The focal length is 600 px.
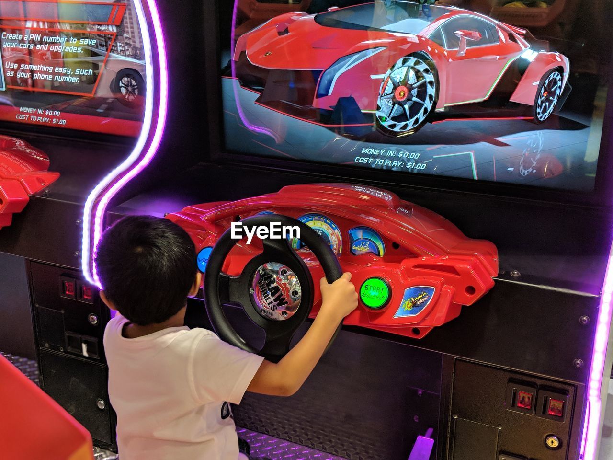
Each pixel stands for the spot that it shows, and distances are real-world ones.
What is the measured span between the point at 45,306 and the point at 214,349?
1.17 m

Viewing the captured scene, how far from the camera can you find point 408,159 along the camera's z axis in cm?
174

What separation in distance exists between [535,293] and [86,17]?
1.69 m

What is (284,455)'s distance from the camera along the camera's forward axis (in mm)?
2008

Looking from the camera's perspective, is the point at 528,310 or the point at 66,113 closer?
the point at 528,310

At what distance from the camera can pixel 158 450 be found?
1260 mm

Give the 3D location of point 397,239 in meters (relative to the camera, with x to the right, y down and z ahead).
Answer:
(0.22, 0.02, 1.42)

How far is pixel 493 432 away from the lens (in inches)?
59.4

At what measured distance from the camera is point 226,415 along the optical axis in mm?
1375

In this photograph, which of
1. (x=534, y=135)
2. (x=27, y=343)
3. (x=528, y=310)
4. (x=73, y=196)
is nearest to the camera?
(x=528, y=310)

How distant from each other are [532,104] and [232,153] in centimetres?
95

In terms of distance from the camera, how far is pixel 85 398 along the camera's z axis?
2125 mm

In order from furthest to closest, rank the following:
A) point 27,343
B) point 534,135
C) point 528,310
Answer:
1. point 27,343
2. point 534,135
3. point 528,310

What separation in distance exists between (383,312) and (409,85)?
662 millimetres

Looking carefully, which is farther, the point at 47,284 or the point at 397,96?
the point at 47,284

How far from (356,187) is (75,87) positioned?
1179 millimetres

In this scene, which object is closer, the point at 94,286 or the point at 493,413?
the point at 493,413

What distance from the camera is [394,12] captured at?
162cm

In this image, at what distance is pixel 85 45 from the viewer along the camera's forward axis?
209 cm

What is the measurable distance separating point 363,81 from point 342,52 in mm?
102

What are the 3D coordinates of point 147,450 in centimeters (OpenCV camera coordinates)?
(-34, 46, 127)

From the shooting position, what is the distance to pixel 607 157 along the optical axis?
1.51 m

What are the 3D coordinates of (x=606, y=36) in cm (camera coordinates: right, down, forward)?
(72, -46, 144)
